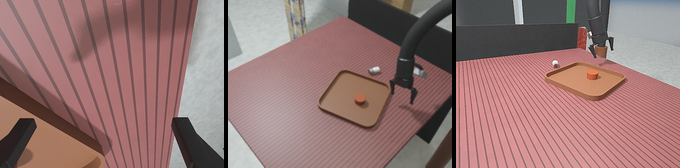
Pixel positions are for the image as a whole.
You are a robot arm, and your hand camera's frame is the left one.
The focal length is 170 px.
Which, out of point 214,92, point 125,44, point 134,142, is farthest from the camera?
point 214,92

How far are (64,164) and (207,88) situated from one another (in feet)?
4.994

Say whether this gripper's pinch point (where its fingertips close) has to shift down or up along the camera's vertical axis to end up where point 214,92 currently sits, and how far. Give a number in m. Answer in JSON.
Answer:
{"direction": "down", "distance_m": 0.054}

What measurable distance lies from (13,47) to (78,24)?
5.1 cm

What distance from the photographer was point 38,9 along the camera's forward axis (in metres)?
0.116

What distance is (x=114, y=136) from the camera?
246 mm

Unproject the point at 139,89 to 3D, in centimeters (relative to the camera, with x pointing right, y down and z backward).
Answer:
(3.2, 0.7, -19.9)

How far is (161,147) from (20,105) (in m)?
0.266

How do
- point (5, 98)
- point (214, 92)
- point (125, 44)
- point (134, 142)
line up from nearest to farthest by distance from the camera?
point (5, 98) < point (125, 44) < point (134, 142) < point (214, 92)

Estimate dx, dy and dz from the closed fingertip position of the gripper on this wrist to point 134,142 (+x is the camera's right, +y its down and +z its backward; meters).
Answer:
(0.043, 0.070, -0.166)

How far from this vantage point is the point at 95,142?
23.5 centimetres

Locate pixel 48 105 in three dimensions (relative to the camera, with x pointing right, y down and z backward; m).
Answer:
(-0.065, 0.022, -0.172)

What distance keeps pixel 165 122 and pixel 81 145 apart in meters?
0.140

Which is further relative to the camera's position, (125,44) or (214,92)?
(214,92)

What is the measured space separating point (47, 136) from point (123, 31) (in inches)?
5.75

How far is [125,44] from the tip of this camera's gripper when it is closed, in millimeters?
79

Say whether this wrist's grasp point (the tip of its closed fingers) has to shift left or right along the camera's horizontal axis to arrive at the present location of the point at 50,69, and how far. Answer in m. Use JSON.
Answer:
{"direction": "left", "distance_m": 0.048}

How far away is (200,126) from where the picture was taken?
1923 millimetres

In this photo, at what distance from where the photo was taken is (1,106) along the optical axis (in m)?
0.153

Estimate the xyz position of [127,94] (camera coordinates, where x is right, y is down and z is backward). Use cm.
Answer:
(1.8, 1.2, -19.8)

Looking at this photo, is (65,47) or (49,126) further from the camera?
(49,126)

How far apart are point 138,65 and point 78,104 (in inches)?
3.02

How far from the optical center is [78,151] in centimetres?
23.6

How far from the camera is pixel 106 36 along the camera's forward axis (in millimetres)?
144

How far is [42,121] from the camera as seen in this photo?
0.511 feet

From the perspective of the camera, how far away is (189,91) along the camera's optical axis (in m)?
1.413
